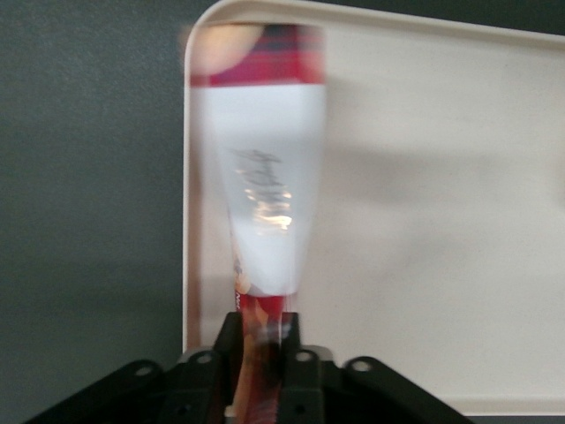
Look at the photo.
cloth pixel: not in view
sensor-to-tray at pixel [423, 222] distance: 0.225 m
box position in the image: [260, 194]
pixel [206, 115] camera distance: 0.195 m
